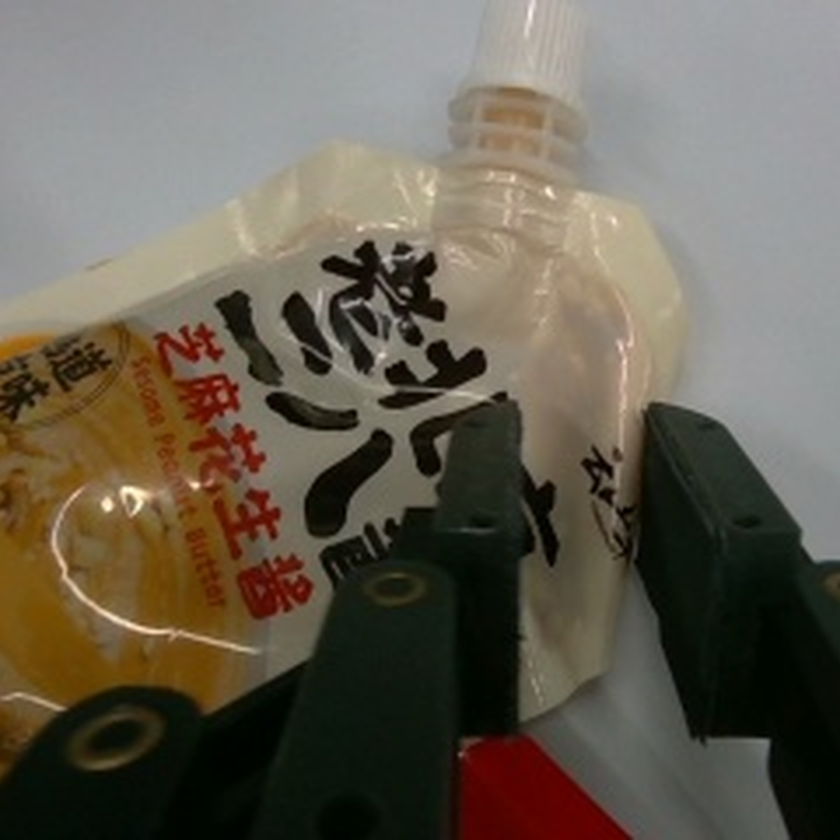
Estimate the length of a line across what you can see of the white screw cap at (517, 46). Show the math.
Physical size ≈ 1.3 cm
Opposite edges: (482, 40), (582, 59)
Size in the image = √((582 − 482)² + (59 − 40)²) = 102 px
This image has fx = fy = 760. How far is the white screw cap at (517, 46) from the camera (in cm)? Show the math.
Depth = focal length × physical size / size in the image = 760 × 1.3 / 102 = 9.7 cm
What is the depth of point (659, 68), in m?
0.14
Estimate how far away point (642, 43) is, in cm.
14.6
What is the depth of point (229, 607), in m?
0.09
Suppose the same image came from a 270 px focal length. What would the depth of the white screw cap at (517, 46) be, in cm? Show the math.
Depth = focal length × physical size / size in the image = 270 × 1.3 / 102 = 3.4 cm
